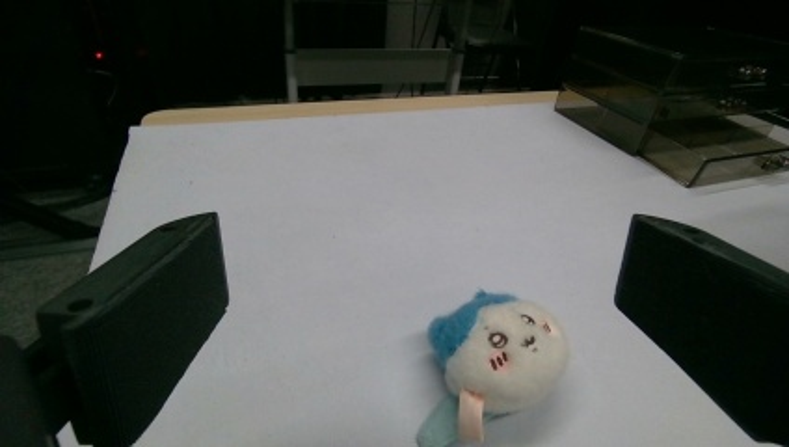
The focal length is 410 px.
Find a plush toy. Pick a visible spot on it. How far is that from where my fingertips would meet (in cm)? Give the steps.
Where the fingertips would meet: pixel (429, 250), depth: about 11.4 cm
Plush toy: pixel (497, 339), depth: about 17.9 cm
Ahead = object depth - fingertip depth = 17.9 - 11.4 = 6.5 cm
Right of the fingertips: about 3.6 cm
Down from the fingertips: about 4.4 cm
Distance = sqrt(ahead^2 + right^2 + down^2) = sqrt(6.5^2 + 3.6^2 + 4.4^2) = 8.6 cm
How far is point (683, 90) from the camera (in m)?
0.396
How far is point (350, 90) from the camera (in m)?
1.727
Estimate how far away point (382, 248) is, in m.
0.274
